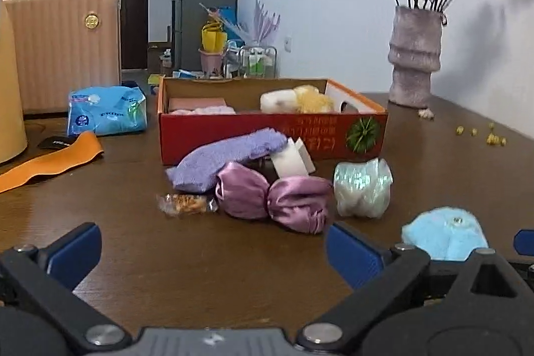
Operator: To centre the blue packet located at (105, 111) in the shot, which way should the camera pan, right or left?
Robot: left
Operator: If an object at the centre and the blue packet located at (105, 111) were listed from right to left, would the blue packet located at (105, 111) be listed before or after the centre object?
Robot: after
